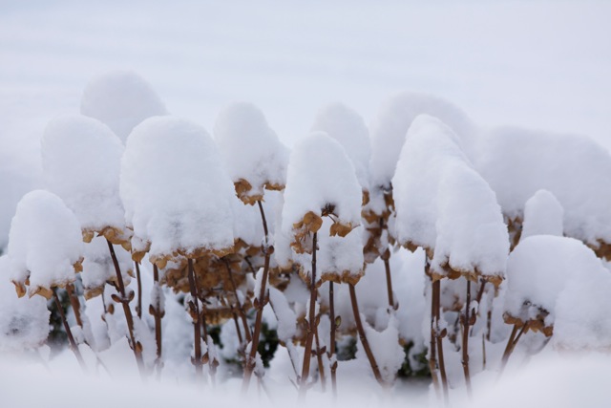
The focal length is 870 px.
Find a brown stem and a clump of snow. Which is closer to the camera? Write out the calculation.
Brown stem: at (259, 306), depth ≈ 134.7 cm
Clump of snow: at (448, 204), depth ≈ 119.2 cm
Depths: 119.2 < 134.7
Answer: clump of snow
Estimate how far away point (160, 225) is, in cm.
111.5
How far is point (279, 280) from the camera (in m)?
1.534
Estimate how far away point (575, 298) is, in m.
1.211
